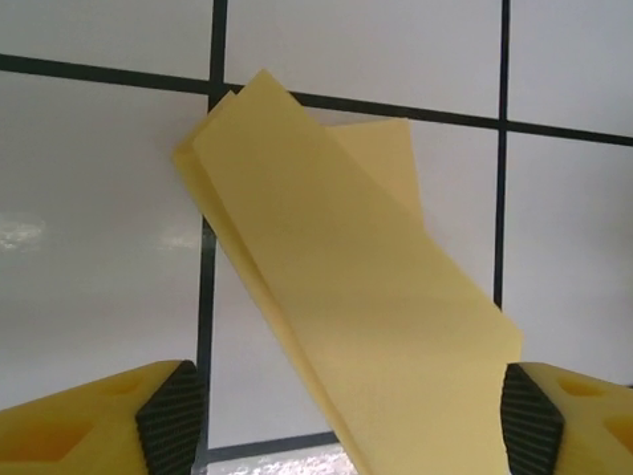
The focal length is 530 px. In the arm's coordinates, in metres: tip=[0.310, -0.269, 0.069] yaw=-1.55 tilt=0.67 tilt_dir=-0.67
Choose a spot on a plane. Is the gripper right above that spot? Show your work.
Plane: at (347, 297)
Spot straight below the gripper: (255, 323)
Error right in the picture ≈ 0.026 m
Error up in the picture ≈ 0.006 m
Picture right, in the arm's axes = (cos(yaw), sin(yaw)) = (cos(-1.55), sin(-1.55)) = (0.021, -1.000)
Picture up, in the arm's axes = (-sin(yaw), cos(yaw)) = (1.000, 0.021)
Move = error right * picture right + error up * picture up = 0.026 * (0.021, -1.000) + 0.006 * (1.000, 0.021) = (0.007, -0.026) m
New position = tip + move = (0.310, -0.269) + (0.007, -0.026) = (0.317, -0.295) m
Length of the move = sqrt(0.007^2 + (-0.026)^2) = 0.027 m
Lined up (within 0.02 m)? 0.027 >= 0.02, so no
